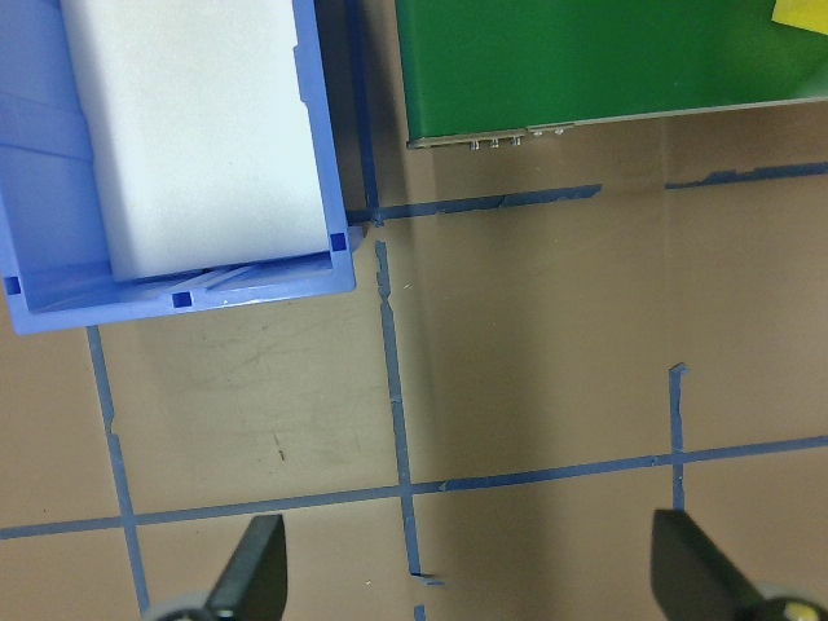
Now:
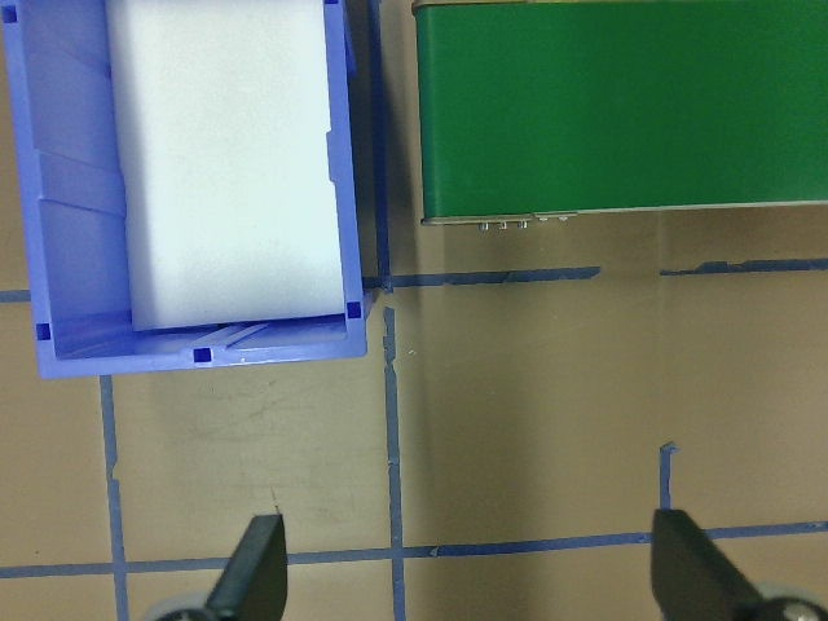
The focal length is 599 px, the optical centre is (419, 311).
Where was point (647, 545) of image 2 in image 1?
[658, 468]
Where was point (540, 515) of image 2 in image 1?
[548, 444]
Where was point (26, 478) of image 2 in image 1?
[25, 438]
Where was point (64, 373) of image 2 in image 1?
[39, 327]
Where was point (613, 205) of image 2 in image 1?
[613, 112]
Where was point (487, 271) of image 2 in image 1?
[481, 196]
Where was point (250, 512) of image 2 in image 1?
[254, 459]
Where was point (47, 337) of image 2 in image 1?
[17, 290]
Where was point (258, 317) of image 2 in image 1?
[243, 259]
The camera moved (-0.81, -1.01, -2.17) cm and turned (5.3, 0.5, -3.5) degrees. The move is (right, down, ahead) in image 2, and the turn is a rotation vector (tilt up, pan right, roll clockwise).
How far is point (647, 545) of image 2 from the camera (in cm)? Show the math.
Match in image 1: (658, 468)
Lens distortion: small
With the camera's turn undone = (658, 468) rotated by (-5.3, -0.5, 3.5) degrees = (647, 543)
Disparity in y = 543 - 545 = -2 px, too small to triangulate
Estimated depth ≈ 53.7 cm
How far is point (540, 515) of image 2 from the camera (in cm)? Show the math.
Match in image 1: (548, 444)
Lens distortion: small
With the camera's turn undone = (548, 444) rotated by (-5.3, -0.5, 3.5) degrees = (536, 511)
Disparity in x = 536 - 540 = -4 px, too small to triangulate
Estimated depth ≈ 53.2 cm
